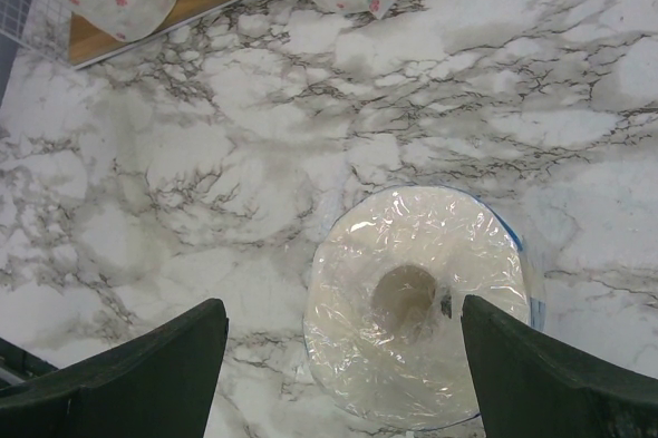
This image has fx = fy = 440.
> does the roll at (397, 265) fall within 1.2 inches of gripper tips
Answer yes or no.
No.
